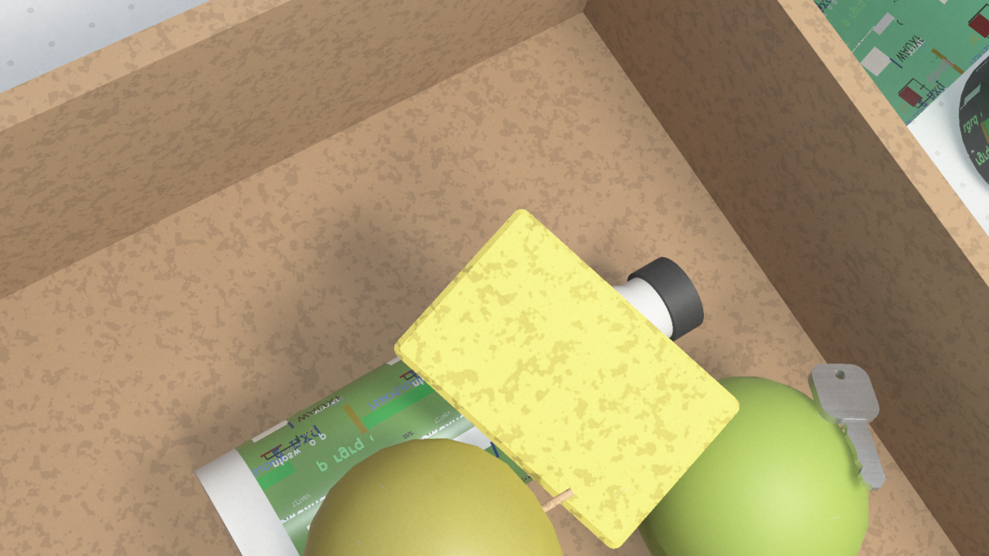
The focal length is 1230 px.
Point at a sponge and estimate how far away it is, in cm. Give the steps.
Position in the image: (567, 378)
Edge pixels: (456, 277), (679, 478)
Size in the image = sqrt((679 - 456)^2 + (478 - 277)^2) = 300 px
Actual size: about 9.3 cm
Depth = focal length * actual size / size in the image = 1230 * 9.3 / 300 = 38.1 cm
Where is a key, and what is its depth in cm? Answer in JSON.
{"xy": [850, 411], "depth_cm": 41.1}
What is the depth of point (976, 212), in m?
0.534
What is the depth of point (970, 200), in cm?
53.5
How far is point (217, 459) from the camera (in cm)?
40.7
